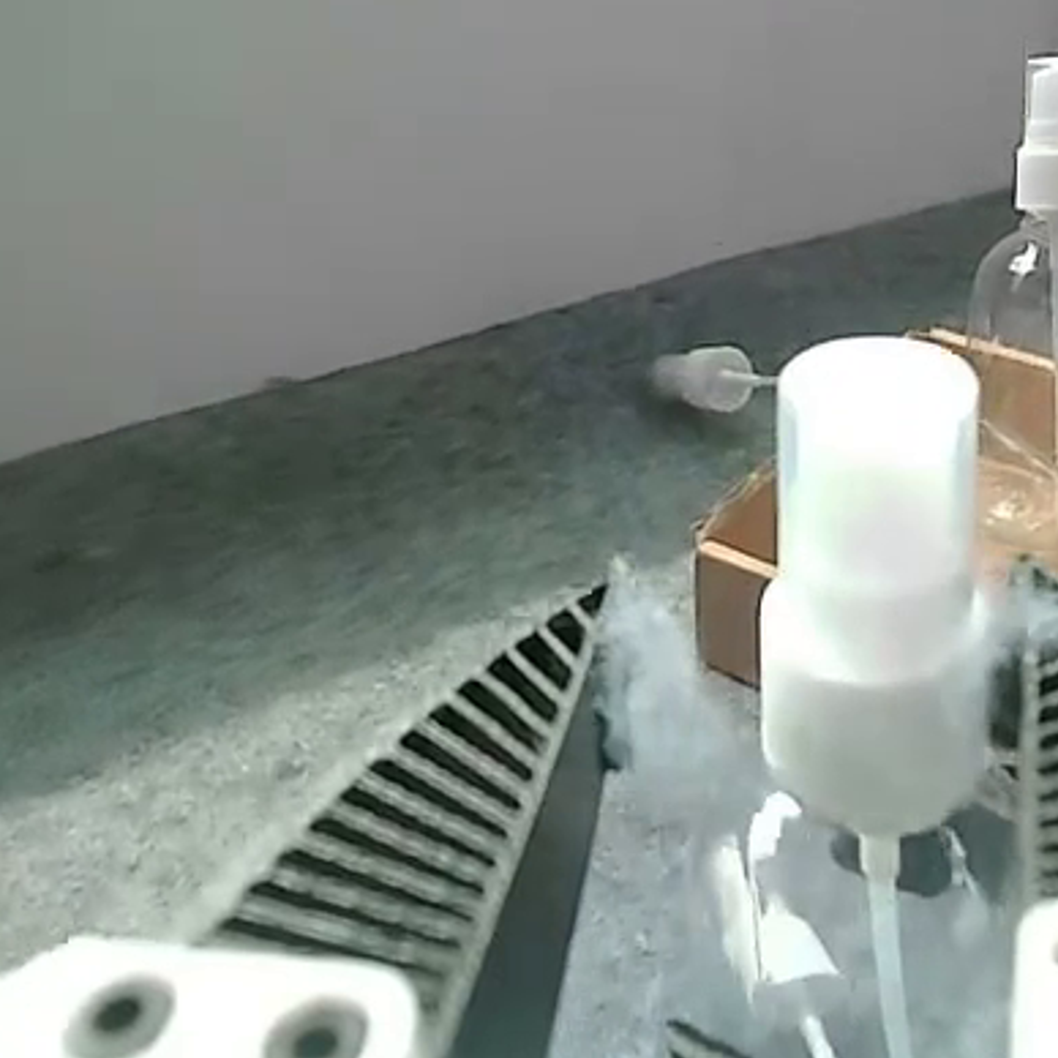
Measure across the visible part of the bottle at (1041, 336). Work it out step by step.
Real size: about 15.6 cm
Edge pixels: (1041, 58), (1041, 546)
Apparent size = 546 - 58 = 488 px
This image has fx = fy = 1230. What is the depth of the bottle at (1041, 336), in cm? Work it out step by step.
Distance = focal length * real size / apparent size = 1230 * 15.6 / 488 = 39.3 cm
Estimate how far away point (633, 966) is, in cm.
27.0
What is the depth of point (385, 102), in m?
0.463
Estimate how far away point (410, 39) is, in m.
0.459
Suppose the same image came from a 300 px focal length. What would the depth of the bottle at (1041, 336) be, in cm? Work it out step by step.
Distance = focal length * real size / apparent size = 300 * 15.6 / 488 = 9.6 cm
